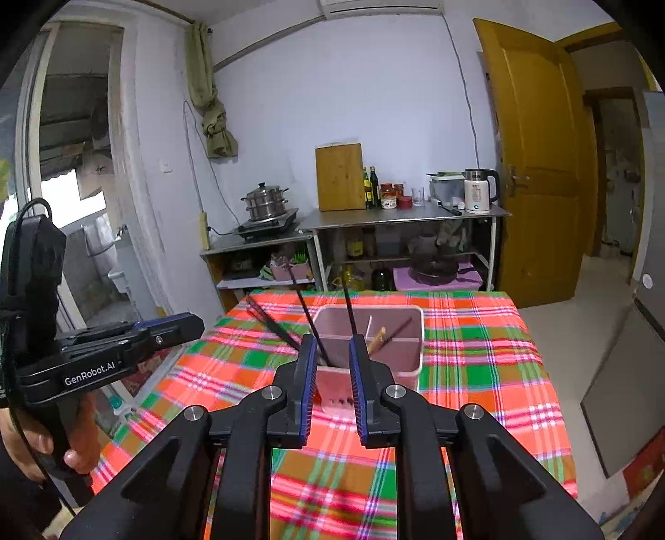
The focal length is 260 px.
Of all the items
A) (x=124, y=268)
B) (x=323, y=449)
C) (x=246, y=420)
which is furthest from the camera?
(x=124, y=268)

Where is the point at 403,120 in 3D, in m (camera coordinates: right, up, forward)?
(0.480, 1.043, 1.397)

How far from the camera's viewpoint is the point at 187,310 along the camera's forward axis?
1.40 m

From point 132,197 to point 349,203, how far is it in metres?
1.34

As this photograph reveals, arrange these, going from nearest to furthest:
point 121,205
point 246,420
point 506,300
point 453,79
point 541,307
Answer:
1. point 246,420
2. point 506,300
3. point 121,205
4. point 453,79
5. point 541,307

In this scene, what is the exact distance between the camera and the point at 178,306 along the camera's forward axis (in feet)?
4.37

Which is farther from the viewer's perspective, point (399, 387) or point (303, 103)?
point (303, 103)

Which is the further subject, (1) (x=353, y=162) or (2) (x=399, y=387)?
(1) (x=353, y=162)

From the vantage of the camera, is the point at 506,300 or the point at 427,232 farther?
the point at 427,232

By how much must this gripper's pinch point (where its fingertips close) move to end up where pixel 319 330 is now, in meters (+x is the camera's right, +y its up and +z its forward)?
(-0.017, -0.036, 0.229)

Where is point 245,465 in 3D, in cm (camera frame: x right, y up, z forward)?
(-2.1, -4.6, 4.8)

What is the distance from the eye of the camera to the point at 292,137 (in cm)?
156.0

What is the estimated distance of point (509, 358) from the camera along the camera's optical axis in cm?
35.3

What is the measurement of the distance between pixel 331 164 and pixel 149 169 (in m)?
1.14

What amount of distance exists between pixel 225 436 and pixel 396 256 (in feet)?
5.44

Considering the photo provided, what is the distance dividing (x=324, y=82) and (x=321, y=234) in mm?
1079

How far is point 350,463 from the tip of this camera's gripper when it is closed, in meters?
0.25

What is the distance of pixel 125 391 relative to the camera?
0.85 metres

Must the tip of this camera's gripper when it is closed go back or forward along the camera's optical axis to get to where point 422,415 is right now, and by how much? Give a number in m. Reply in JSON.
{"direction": "back", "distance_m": 0.064}

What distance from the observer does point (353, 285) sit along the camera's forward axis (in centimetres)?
176.1

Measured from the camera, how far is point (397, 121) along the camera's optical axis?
4.629 feet

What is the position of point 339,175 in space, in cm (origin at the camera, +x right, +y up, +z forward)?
(5.9, 68.0, 158.7)

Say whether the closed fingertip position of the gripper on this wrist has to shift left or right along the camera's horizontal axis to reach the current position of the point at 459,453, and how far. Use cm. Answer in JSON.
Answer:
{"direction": "right", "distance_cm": 3.6}

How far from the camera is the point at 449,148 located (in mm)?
1419

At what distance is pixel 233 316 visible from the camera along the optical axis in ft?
2.19

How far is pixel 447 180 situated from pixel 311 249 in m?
0.90

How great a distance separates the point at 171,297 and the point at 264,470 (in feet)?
5.06
